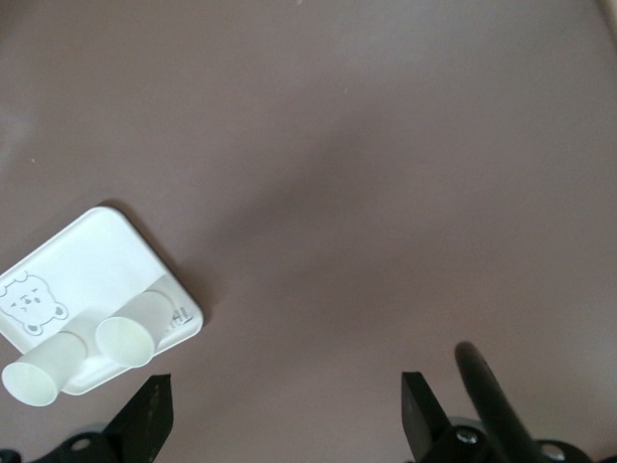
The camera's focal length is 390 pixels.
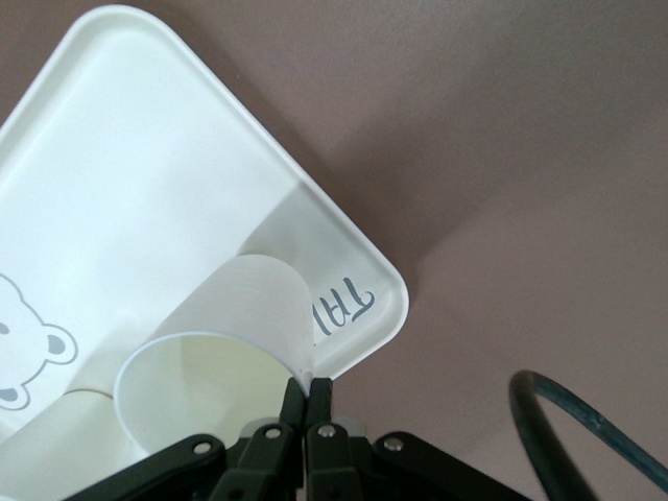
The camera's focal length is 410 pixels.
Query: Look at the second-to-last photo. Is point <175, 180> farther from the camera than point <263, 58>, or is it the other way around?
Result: point <175, 180>
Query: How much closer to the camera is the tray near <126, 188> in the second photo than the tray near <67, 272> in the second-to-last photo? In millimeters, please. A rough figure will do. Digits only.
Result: 332
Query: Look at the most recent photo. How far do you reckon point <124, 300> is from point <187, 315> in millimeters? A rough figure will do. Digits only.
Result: 125
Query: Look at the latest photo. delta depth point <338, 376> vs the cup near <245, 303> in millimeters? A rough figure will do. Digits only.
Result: 87
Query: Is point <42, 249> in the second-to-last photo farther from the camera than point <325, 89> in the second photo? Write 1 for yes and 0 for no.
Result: 1
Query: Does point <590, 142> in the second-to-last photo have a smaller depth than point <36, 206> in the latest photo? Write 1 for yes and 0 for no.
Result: 0
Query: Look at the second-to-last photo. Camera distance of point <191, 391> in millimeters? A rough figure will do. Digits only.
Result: 612
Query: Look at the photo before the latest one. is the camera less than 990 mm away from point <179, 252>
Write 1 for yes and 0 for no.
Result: 1
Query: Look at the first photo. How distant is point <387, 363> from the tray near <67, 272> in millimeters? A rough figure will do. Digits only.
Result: 471
